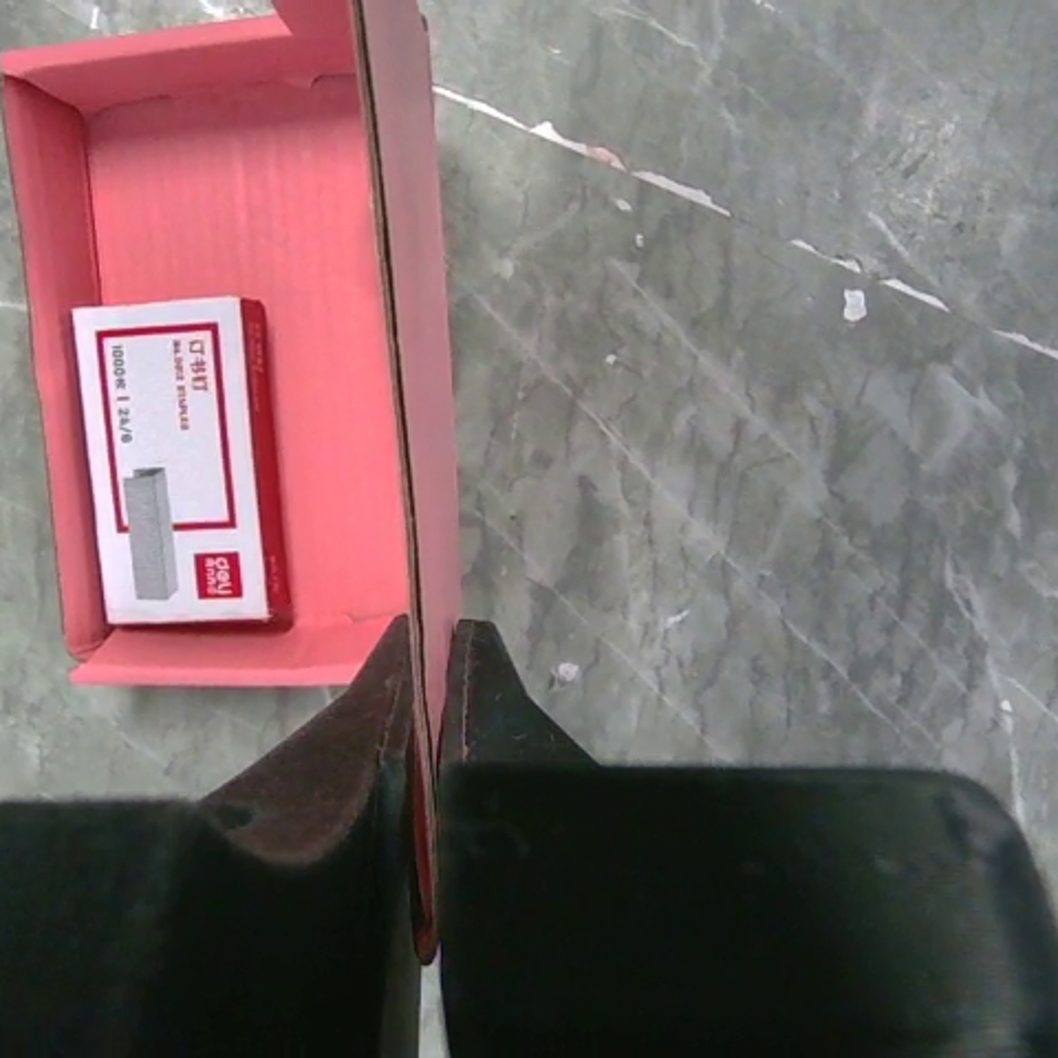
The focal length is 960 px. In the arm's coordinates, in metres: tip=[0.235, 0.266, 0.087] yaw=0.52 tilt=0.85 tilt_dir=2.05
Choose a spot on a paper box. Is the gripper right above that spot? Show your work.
Paper box: at (225, 142)
Where the gripper would land: (447, 595)
Offset right in the image: about -0.049 m
Offset up in the image: about 0.101 m
Image right, in the arm's axes = (cos(yaw), sin(yaw)) = (cos(0.52), sin(0.52)) = (0.868, 0.497)
Image up, in the arm's axes = (-sin(yaw), cos(yaw)) = (-0.497, 0.868)
Move = offset right * image right + offset up * image up = -0.049 * (0.868, 0.497) + 0.101 * (-0.497, 0.868) = (-0.093, 0.063) m
Target = tip + move = (0.235, 0.266) + (-0.093, 0.063) = (0.142, 0.329) m
Distance to move = sqrt((-0.093)^2 + 0.063^2) = 0.112 m
Lined up (within 0.02 m)? 0.112 >= 0.02, so no
